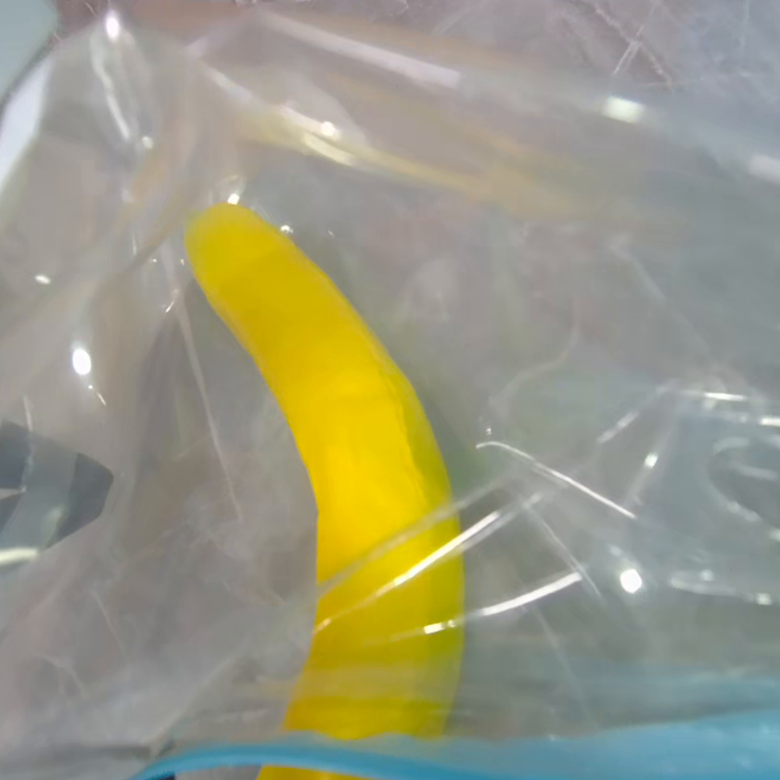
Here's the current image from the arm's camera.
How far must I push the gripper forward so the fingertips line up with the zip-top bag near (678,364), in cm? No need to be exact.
~8 centimetres
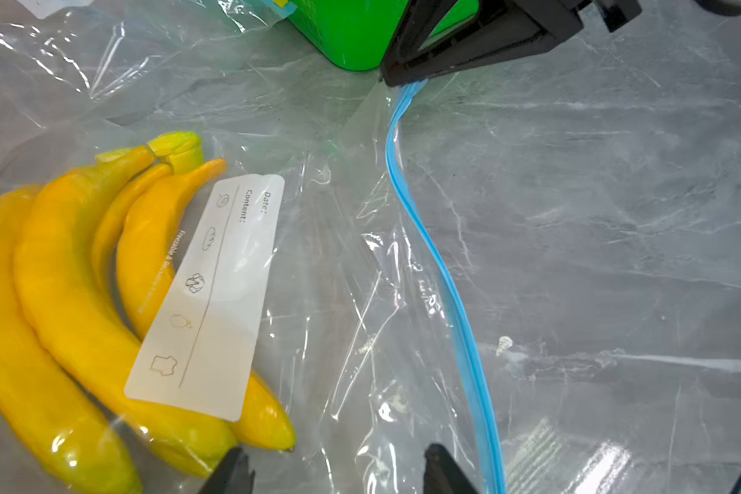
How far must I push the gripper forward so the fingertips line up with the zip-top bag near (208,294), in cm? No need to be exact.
~11 centimetres
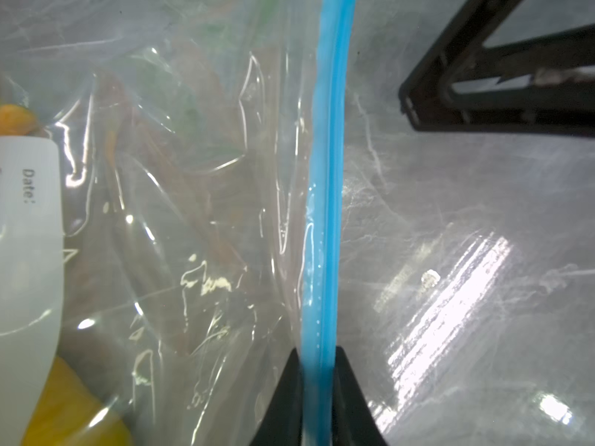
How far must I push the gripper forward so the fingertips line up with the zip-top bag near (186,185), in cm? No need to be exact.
~7 centimetres
